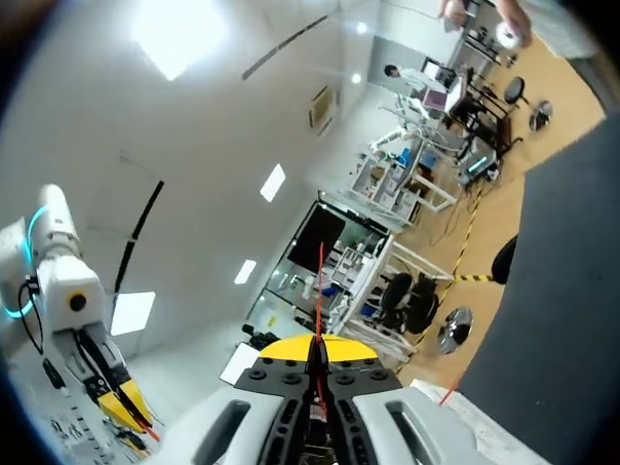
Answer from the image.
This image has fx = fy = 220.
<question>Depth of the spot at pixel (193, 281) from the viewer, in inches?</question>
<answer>about 110.2 in</answer>
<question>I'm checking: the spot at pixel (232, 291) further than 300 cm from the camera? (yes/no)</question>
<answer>yes</answer>
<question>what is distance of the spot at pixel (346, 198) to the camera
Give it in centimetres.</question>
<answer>about 476.9 cm</answer>
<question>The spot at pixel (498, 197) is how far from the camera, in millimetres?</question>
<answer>about 1374 mm</answer>
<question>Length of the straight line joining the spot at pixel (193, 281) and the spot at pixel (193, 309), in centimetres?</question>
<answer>about 72.1 cm</answer>
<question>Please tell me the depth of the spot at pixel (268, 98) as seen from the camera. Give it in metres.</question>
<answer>about 2.204 m</answer>
